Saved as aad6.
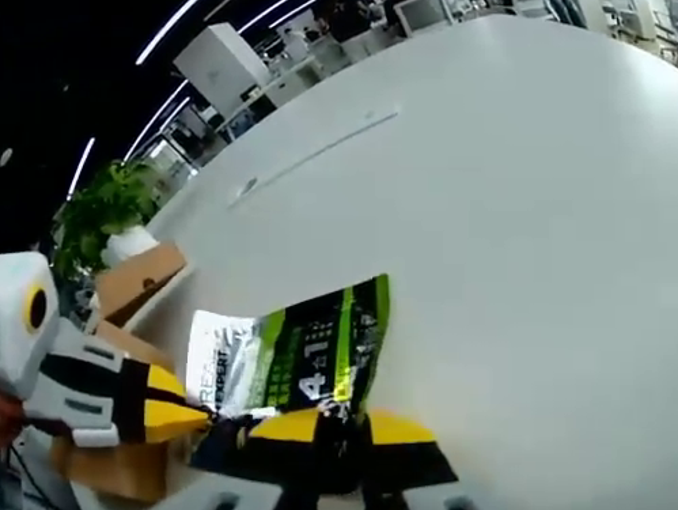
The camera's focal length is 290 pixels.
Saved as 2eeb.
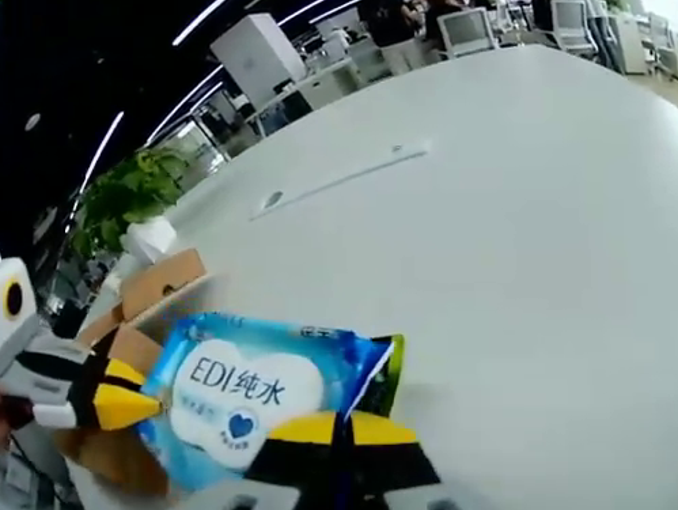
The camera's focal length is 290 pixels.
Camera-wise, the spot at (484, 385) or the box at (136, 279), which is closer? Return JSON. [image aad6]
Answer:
{"answer": "spot at (484, 385)"}
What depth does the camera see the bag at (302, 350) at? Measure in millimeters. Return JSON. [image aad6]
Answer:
{"answer_mm": 149}
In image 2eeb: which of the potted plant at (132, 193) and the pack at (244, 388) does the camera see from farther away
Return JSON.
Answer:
{"answer": "potted plant"}
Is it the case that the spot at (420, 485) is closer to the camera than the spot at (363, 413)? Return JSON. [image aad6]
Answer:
{"answer": true}
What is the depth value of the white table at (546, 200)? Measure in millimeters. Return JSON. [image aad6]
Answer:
{"answer_mm": 129}
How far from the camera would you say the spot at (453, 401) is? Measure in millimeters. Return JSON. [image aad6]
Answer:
{"answer_mm": 99}
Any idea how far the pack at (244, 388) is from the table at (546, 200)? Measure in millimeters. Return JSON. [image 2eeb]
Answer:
{"answer_mm": 242}
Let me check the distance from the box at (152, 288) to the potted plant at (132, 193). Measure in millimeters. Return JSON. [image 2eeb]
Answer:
{"answer_mm": 452}
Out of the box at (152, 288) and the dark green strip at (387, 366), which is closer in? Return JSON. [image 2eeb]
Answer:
{"answer": "dark green strip"}
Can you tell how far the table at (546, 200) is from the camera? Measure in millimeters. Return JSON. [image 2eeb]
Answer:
{"answer_mm": 178}
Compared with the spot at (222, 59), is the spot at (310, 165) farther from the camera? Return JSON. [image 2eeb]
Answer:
{"answer": false}
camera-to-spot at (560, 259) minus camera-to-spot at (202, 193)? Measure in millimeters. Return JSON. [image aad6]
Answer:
{"answer_mm": -570}
